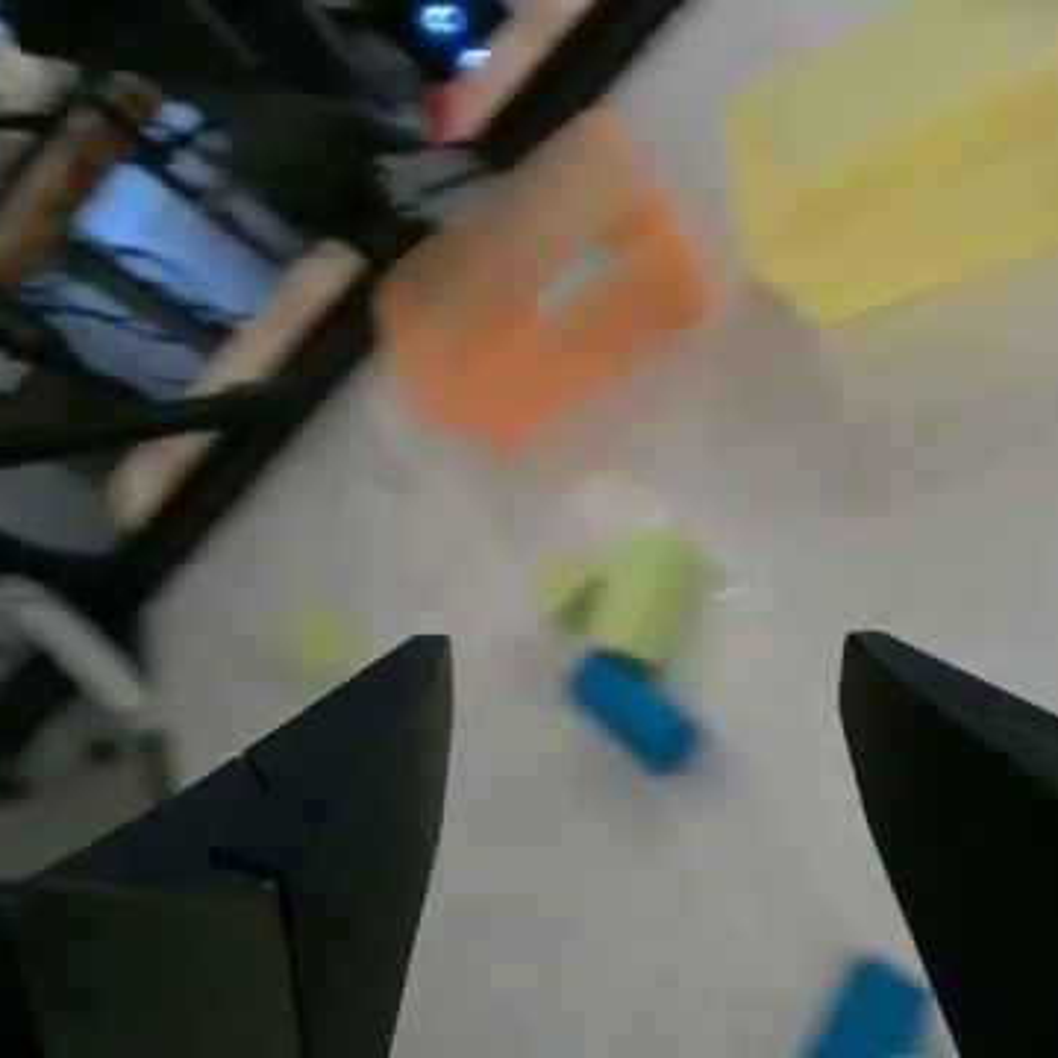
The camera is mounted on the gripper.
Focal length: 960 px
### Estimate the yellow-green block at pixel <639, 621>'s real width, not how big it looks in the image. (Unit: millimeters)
48 millimeters.

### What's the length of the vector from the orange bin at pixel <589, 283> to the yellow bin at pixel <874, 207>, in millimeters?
151 millimeters.

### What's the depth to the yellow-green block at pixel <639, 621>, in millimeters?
442 millimeters.

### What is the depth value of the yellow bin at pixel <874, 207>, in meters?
0.414 meters.

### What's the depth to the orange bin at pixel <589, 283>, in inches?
19.7 inches.

